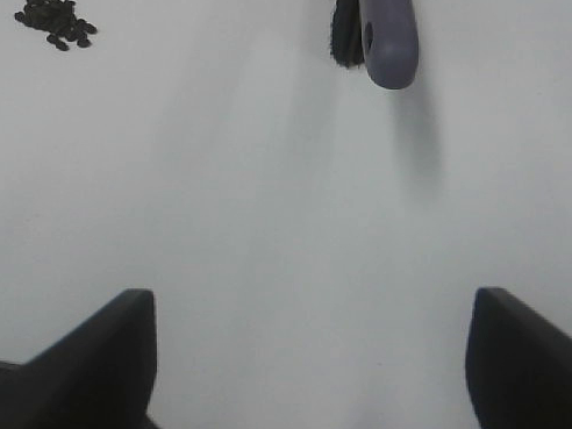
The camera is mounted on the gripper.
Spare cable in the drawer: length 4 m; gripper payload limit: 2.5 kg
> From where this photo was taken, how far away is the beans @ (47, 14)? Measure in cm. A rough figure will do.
Roughly 49 centimeters
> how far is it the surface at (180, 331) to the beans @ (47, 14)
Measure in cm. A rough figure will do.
Roughly 30 centimeters
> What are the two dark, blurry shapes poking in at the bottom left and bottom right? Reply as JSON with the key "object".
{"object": "gripper fingers"}
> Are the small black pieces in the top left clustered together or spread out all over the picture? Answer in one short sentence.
They are clustered together.
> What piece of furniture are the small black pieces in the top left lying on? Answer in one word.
Table
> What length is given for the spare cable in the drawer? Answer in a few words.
4 m
